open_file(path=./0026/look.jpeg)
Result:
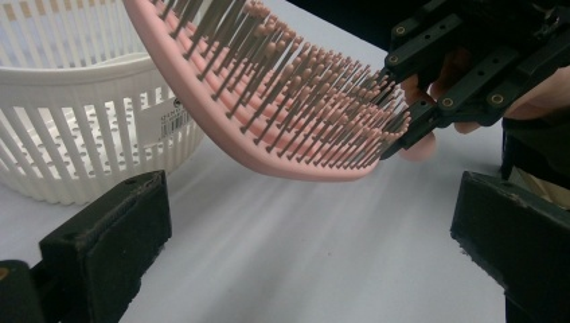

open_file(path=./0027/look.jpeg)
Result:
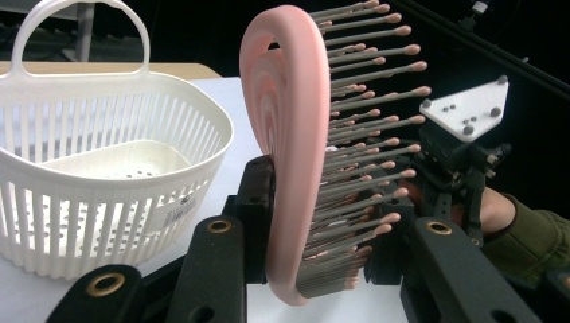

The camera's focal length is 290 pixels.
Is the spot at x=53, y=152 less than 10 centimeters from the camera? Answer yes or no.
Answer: No.
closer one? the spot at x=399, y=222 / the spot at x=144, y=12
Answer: The spot at x=399, y=222, it seems.
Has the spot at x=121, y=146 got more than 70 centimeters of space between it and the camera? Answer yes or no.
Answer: No.
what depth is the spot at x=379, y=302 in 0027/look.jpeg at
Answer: It's 30.7 centimeters away.
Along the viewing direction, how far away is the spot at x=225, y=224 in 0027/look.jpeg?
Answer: Its depth is about 7.3 centimeters.
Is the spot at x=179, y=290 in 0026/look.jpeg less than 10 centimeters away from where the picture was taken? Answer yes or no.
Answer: No.
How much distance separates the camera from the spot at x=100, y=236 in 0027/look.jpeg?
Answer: Looks like 17.7 centimeters.
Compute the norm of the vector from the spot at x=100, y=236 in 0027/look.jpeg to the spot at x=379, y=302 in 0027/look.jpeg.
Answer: My estimate is 27.0 centimeters.
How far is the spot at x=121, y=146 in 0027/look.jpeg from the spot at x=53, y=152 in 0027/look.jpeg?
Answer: My estimate is 5.5 centimeters.
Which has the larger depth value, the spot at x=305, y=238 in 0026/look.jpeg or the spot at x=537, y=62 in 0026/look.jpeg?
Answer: It's the spot at x=305, y=238 in 0026/look.jpeg.
